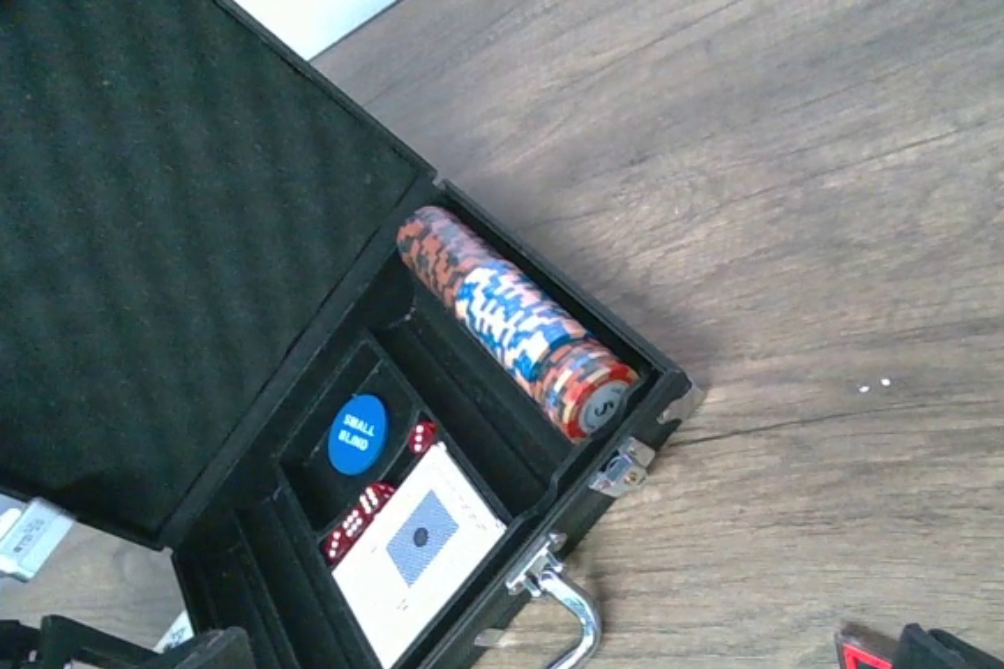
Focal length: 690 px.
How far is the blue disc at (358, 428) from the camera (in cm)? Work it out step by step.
Physical span ≈ 4.7 cm
Opposite edges: (358, 396), (358, 473)
Span in pixels = 473 − 396 = 77 px
Distance = focal length × physical span ÷ span in pixels = 690 × 4.7 ÷ 77 = 42.1 cm
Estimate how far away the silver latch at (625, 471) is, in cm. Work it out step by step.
Physical span ≈ 2.7 cm
Opposite edges: (607, 493), (647, 446)
Span in pixels = √((647 − 607)² + (493 − 446)²) = 62 px
Distance = focal length × physical span ÷ span in pixels = 690 × 2.7 ÷ 62 = 30.0 cm
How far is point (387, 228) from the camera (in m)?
0.392
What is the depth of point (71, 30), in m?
0.312
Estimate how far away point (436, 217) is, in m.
0.363
